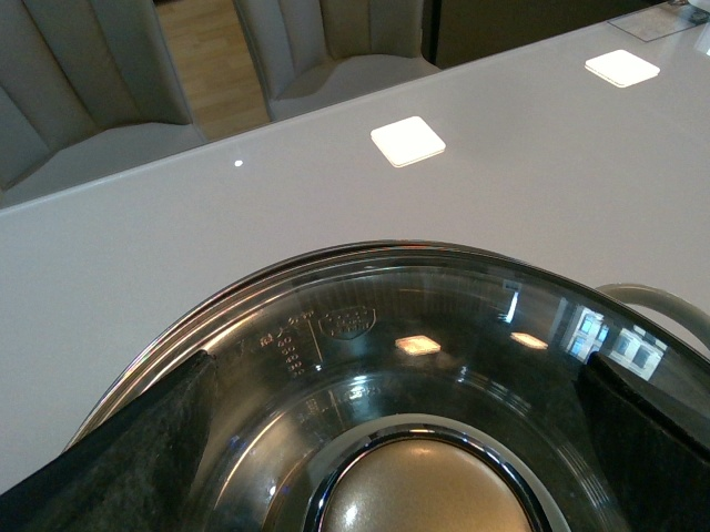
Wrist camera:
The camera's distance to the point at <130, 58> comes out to 97.3 centimeters.
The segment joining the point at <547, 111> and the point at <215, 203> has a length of 38.2 centimeters.
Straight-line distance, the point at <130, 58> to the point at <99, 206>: 69.9 centimeters.
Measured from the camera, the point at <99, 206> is 45.6 centimeters away.
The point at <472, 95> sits 53.0 centimeters from the camera.
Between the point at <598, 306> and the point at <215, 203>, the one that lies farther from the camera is the point at <215, 203>.
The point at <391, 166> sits 46.0 centimeters from the camera.
